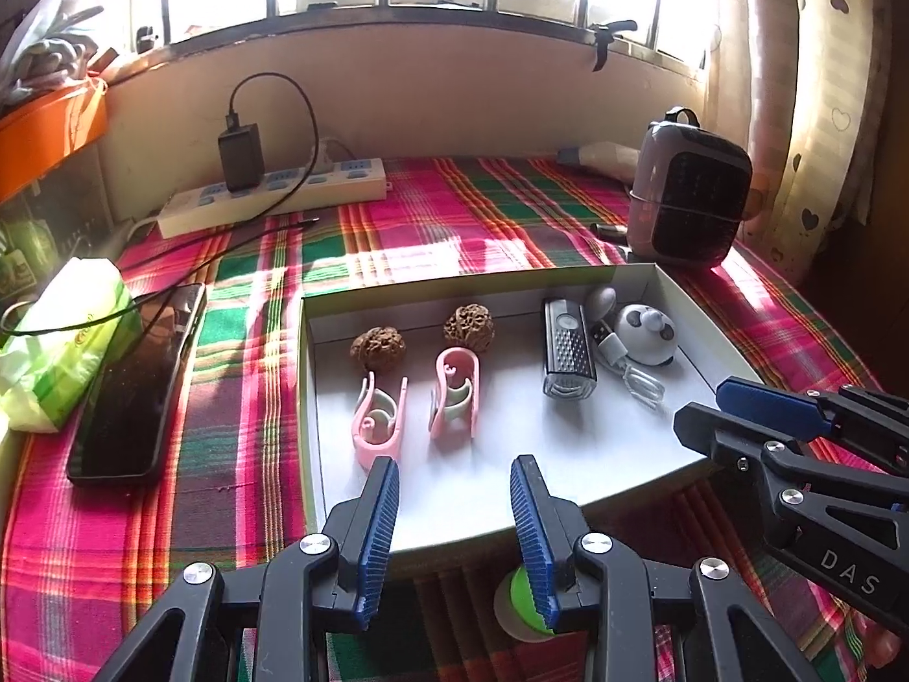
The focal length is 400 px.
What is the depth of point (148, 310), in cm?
23.7
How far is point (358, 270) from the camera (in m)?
0.283
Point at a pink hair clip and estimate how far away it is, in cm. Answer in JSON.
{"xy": [455, 394], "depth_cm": 19.4}
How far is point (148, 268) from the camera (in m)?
0.292
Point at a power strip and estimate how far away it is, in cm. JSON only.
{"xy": [358, 180], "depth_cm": 36.2}
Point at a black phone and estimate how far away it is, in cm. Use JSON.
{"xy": [131, 403], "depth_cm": 17.7}
